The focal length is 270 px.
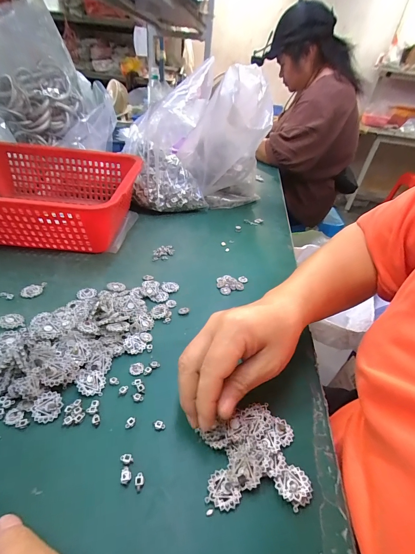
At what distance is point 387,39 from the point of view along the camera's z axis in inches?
73.90

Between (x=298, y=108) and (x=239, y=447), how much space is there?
0.97 m

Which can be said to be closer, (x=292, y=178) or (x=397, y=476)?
(x=397, y=476)

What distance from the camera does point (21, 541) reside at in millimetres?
144

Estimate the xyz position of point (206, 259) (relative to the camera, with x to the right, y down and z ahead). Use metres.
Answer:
(-0.001, -0.029, 0.450)

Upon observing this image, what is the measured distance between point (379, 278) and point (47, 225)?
433 mm

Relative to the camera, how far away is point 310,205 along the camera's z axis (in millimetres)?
1082

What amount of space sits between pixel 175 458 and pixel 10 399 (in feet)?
0.48

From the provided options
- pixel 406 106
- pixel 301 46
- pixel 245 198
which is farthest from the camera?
pixel 406 106

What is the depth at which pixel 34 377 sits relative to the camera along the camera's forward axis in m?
0.24

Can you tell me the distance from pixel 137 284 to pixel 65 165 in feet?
1.09

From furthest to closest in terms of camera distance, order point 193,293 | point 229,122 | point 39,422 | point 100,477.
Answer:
point 229,122 → point 193,293 → point 39,422 → point 100,477

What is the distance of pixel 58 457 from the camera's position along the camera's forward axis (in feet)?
0.67

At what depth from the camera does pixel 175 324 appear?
32.6 cm

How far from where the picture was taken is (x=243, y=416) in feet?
0.75

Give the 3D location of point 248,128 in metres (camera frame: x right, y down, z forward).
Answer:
(0.074, -0.268, 0.495)

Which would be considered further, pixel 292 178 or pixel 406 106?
pixel 406 106

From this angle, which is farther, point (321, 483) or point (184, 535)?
point (321, 483)

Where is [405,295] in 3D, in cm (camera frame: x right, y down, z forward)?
(16.2, 1.5, 22.4)

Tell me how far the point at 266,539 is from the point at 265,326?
0.452 ft

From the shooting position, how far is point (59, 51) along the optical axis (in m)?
0.56

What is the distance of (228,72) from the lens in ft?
1.61

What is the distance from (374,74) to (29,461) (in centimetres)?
271.3
